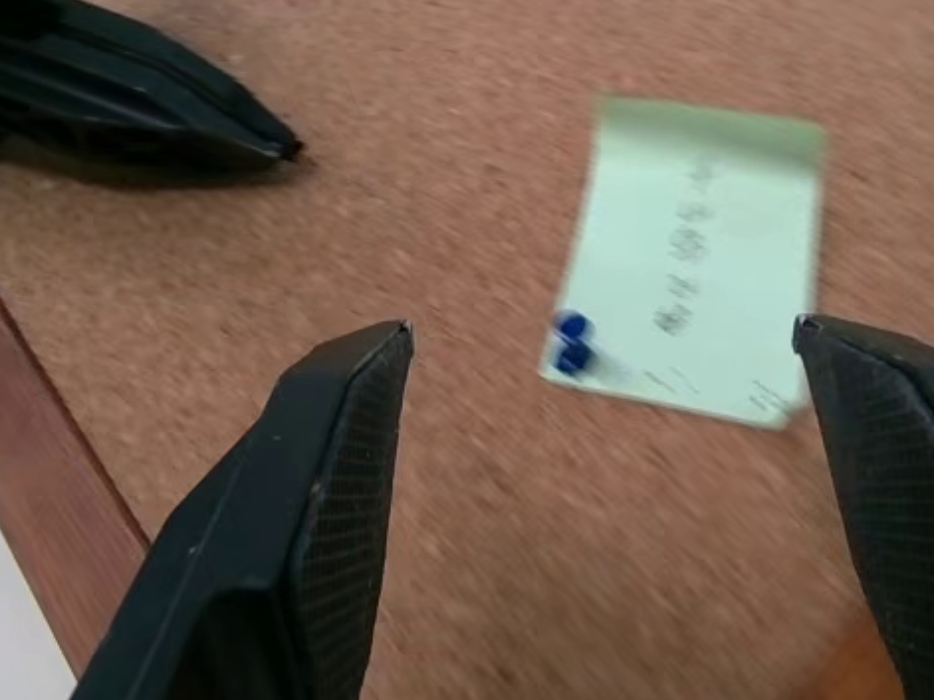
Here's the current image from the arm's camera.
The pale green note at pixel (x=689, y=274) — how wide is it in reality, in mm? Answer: 57
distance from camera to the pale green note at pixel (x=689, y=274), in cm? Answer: 18.4
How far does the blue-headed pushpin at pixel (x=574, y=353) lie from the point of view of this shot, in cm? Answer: 16.8
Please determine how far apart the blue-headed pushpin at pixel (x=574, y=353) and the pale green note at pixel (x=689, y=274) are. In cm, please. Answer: 3.7
